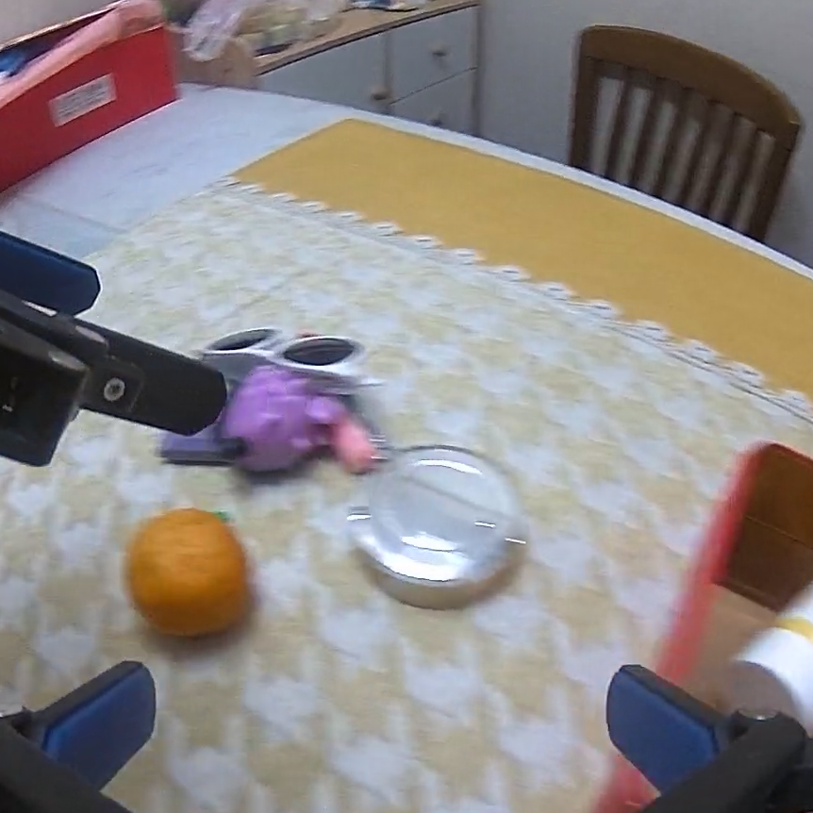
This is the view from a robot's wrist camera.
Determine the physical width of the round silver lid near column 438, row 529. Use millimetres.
74

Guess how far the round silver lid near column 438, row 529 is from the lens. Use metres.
0.293

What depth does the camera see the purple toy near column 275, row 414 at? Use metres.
0.315

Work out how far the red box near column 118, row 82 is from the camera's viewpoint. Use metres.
0.637

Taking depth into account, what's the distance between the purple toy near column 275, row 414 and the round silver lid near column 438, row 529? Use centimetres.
9.1

